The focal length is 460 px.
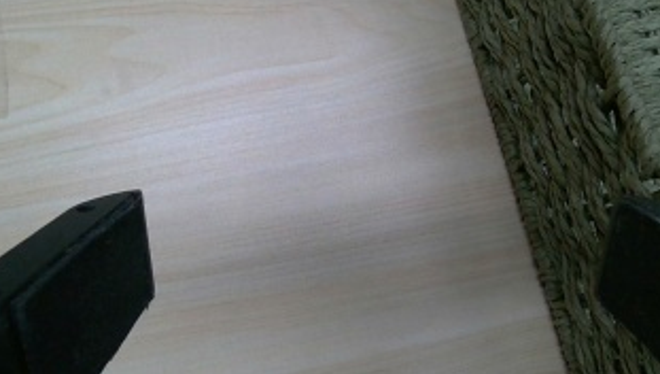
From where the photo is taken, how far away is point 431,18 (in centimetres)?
22.3

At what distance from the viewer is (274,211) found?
0.632 feet

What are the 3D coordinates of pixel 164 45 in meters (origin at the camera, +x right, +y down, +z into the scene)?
(-0.075, -0.064, 0.213)

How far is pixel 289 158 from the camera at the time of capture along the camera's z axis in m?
0.200

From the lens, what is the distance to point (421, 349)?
0.588ft

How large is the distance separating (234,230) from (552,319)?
0.135 metres

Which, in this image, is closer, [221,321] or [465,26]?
[221,321]

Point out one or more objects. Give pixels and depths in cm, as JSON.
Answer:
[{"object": "light wooden table", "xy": [211, 166], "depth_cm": 19.7}]

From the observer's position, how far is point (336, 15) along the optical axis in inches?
8.69

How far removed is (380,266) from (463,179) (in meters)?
0.054

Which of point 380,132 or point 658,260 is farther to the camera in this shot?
point 380,132

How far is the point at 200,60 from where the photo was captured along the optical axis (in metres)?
0.211

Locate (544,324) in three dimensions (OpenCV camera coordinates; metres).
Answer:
(0.088, 0.056, 0.184)

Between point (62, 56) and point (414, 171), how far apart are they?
0.164 m

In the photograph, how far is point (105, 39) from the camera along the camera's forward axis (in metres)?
0.212

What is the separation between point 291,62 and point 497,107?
0.308ft

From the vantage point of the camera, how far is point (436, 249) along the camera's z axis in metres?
0.191

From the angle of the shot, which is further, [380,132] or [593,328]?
[380,132]
